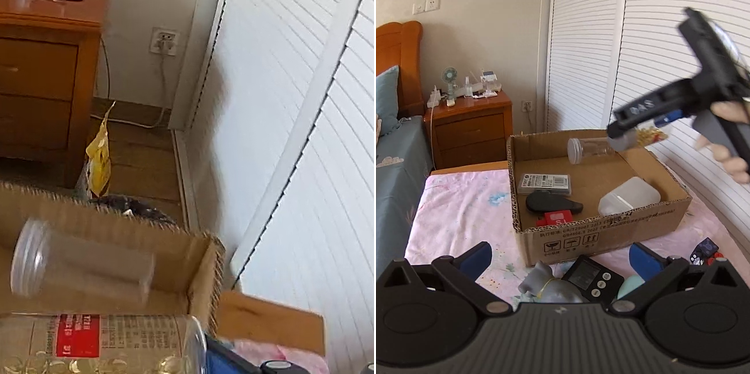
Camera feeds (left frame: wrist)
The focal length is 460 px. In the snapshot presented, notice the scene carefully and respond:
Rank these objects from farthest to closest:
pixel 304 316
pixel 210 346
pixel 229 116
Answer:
pixel 229 116 > pixel 304 316 > pixel 210 346

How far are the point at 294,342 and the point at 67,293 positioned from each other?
0.186m

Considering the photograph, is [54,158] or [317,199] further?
[54,158]

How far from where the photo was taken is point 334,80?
605mm

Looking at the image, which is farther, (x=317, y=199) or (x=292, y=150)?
(x=292, y=150)

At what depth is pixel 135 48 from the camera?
1.426 metres

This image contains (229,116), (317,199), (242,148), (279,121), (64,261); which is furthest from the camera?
(229,116)

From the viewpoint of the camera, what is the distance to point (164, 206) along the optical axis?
1.328 m

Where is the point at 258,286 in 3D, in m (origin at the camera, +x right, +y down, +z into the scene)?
(0.123, 0.159, 0.756)

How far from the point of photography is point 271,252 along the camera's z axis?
0.736 metres

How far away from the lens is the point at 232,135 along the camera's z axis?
1.117 m

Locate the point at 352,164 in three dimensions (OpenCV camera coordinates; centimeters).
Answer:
(20.5, -3.0, 54.7)

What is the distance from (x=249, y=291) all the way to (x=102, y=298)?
511 mm

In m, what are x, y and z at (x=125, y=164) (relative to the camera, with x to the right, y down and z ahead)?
(-0.186, -0.069, 1.420)

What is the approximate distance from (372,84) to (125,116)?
114.4cm

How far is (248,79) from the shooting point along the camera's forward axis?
103.5 centimetres

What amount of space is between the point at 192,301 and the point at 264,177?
57.0 centimetres

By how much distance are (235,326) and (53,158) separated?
3.072 ft

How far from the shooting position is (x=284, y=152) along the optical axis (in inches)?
28.87

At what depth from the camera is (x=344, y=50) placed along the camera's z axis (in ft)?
1.918

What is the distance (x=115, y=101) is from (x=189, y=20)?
0.368 m

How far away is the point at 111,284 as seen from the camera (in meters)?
0.296

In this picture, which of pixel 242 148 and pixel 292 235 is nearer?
pixel 292 235
